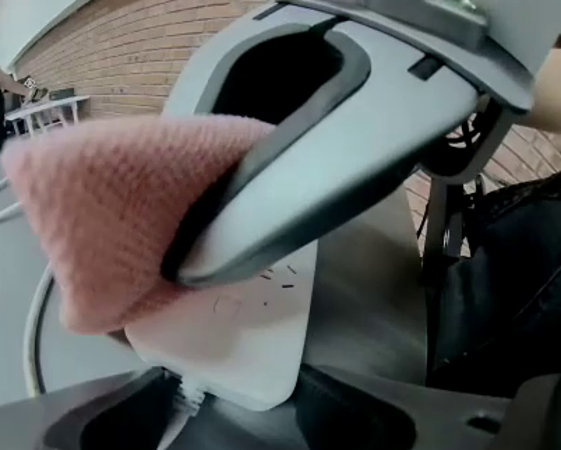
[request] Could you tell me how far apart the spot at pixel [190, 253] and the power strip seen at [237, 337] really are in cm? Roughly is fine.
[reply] 5
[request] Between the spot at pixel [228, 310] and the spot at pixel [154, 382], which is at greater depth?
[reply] spot at pixel [228, 310]
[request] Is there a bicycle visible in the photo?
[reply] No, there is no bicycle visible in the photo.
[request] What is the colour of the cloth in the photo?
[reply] Pink
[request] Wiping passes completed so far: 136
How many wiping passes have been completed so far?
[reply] A total of 136 wiping passes have been completed so far.
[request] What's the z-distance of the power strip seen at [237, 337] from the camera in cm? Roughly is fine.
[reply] 9
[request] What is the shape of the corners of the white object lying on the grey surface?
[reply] Rounded
